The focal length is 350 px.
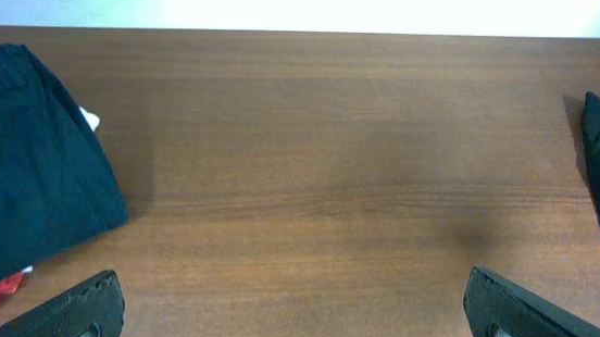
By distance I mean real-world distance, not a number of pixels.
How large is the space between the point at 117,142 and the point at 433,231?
0.45 metres

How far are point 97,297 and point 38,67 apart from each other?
422mm

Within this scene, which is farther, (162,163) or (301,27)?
(301,27)

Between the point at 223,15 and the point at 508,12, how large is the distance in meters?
0.57

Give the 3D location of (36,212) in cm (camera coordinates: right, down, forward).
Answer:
(-25.9, 4.3, 34.2)

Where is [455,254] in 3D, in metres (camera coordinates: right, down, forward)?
(0.194, 0.108, 0.442)

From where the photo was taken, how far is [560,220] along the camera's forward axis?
0.49m

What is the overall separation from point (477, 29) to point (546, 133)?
11.05 inches

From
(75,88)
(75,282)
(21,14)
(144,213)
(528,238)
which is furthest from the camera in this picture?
(21,14)

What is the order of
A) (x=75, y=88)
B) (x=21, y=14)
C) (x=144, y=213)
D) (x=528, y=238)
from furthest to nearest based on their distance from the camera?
(x=21, y=14)
(x=75, y=88)
(x=528, y=238)
(x=144, y=213)

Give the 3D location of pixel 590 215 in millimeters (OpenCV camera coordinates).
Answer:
(409, 66, 496)

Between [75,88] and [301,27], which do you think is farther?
[301,27]

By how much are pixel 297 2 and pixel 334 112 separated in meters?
0.24

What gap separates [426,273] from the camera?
42.5 cm

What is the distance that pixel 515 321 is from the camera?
7.6 cm

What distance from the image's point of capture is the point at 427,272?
16.74 inches

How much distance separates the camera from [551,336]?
0.07 m

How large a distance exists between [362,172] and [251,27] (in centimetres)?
38.3

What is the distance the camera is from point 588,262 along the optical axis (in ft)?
1.49

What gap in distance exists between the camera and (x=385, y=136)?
554mm

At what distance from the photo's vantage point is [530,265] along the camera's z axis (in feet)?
1.45

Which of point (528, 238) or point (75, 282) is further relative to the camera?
point (528, 238)

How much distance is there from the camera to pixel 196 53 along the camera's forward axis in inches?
24.90
